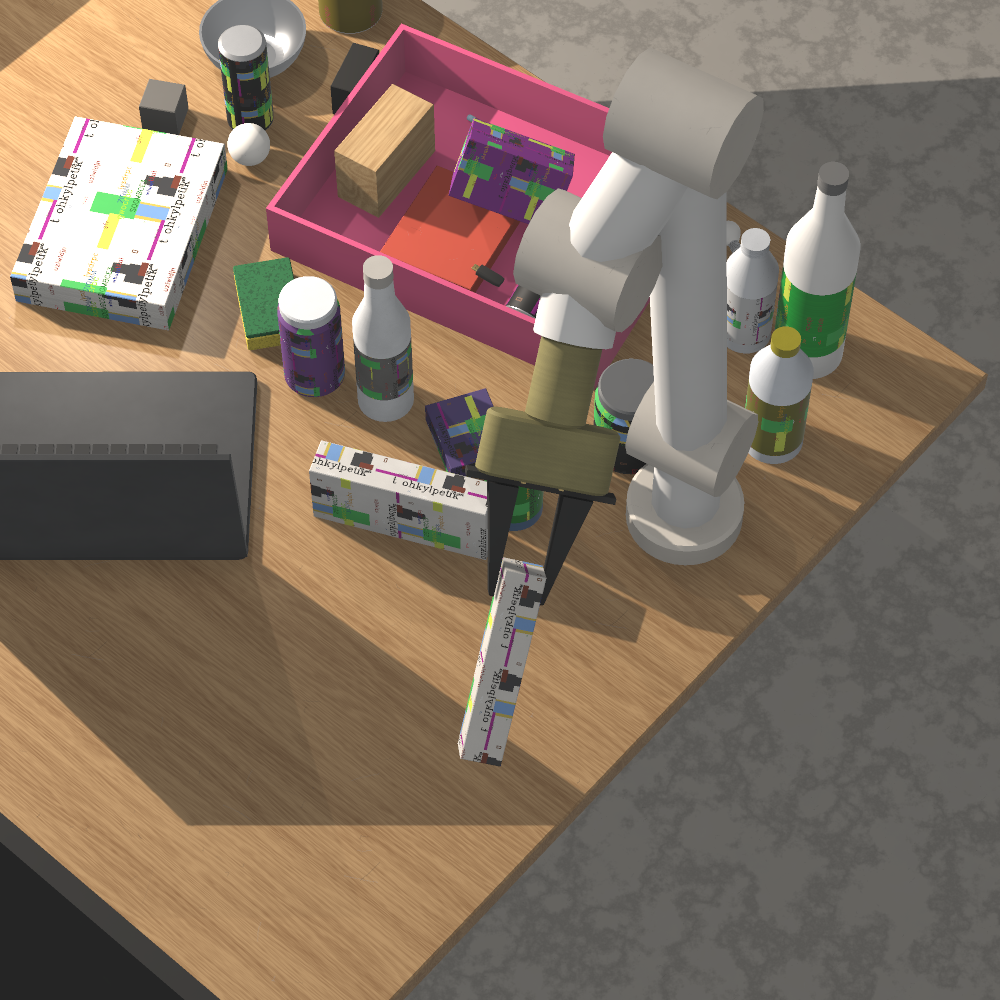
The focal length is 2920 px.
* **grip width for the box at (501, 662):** 0.04 metres
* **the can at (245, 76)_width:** 0.05 metres
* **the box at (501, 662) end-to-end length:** 0.18 metres
